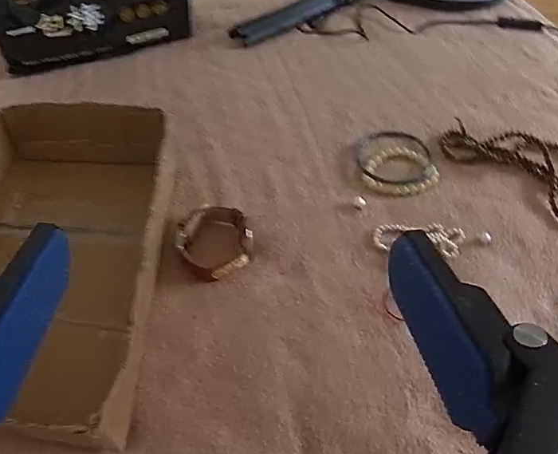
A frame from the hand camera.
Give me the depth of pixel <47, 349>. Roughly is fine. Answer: Measured from the camera, pixel <47, 349> is 30 cm away.
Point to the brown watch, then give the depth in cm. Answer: <213, 242>, 37 cm
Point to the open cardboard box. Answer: <96, 271>
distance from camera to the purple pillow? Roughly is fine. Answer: I can't spot any purple pillow.
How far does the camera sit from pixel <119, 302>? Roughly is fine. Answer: Pixel <119, 302> appears at a camera distance of 33 cm.
